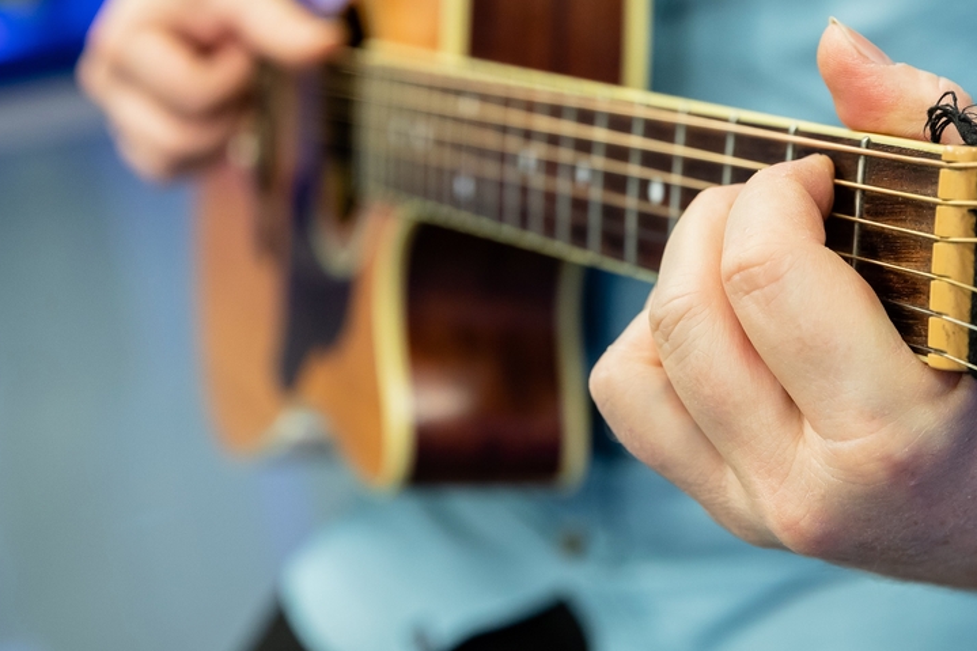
How much is the width of the guitar neck? No need to be exact.
=> 2 in
what depth is the guitar neck at
No need to be exact.
=> 18 in
